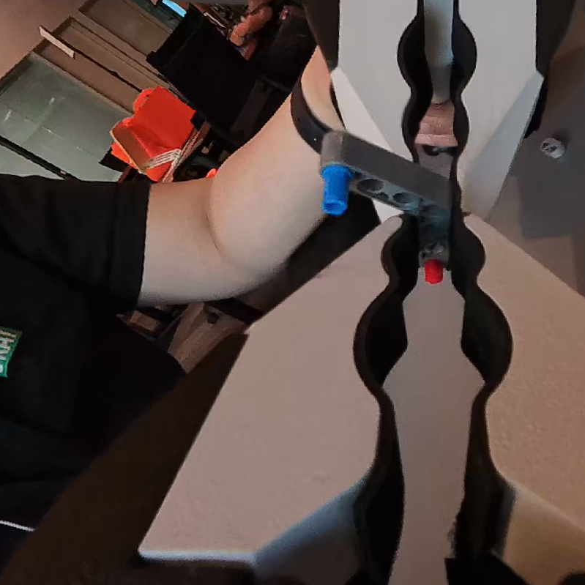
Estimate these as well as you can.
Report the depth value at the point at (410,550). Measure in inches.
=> 8.3 in
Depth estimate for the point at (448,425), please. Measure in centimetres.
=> 22.5 cm
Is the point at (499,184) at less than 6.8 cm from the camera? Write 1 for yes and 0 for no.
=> 0
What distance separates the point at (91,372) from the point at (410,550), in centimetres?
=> 29.4 cm
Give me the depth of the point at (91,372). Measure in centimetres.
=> 44.9 cm
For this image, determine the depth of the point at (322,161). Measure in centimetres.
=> 11.7 cm
